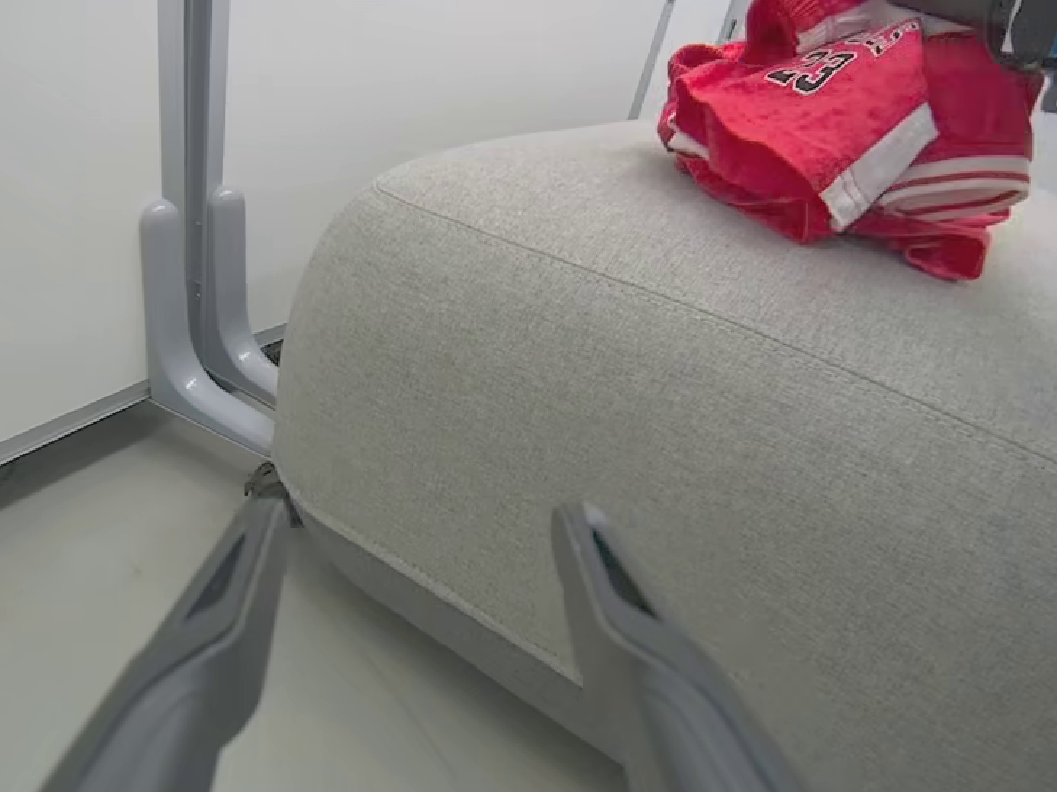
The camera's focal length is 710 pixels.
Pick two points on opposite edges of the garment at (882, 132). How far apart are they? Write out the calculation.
Actual span ≈ 16.6 cm
Opposite edges: (731, 43), (1008, 207)
Span in the image = √((1008 − 731)² + (207 − 43)²) = 322 px
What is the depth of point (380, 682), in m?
0.532
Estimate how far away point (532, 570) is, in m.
0.397
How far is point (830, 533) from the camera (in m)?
0.300
